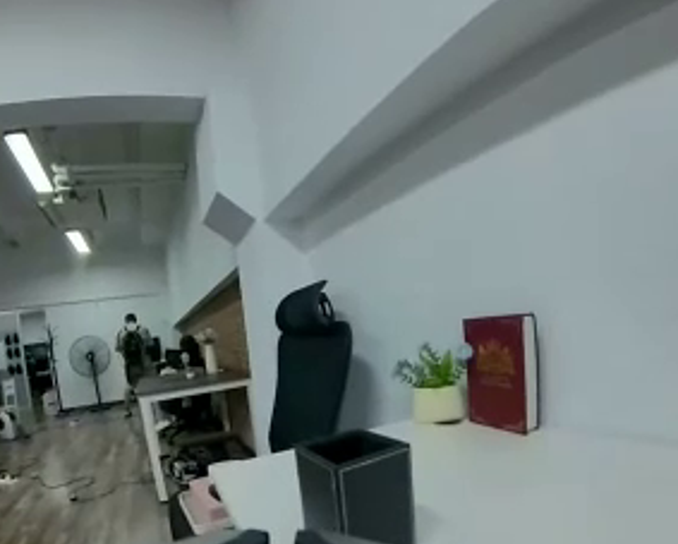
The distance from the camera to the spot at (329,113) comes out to 1.02 m.
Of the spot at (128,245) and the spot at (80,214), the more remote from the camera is the spot at (128,245).
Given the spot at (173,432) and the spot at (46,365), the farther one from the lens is the spot at (46,365).
